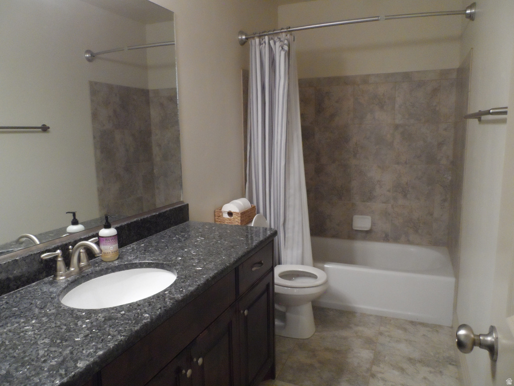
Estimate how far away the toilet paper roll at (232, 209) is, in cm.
235.4
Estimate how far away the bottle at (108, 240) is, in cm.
143.0
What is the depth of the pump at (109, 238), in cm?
143.0
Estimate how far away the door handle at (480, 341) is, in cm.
69.3
